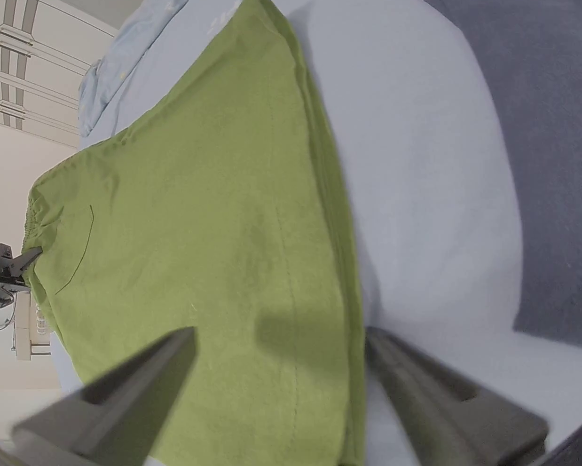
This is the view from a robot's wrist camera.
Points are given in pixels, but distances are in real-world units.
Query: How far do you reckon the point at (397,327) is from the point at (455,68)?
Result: My estimate is 10.2 cm.
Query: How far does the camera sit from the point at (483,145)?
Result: I'd estimate 6.8 cm.
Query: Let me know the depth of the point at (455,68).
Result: Depth: 7.4 cm.
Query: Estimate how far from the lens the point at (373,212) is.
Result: Its depth is about 8.9 cm.
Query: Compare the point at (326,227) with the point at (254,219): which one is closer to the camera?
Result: The point at (326,227) is nearer.
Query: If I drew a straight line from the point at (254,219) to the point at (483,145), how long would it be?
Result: 10.1 cm
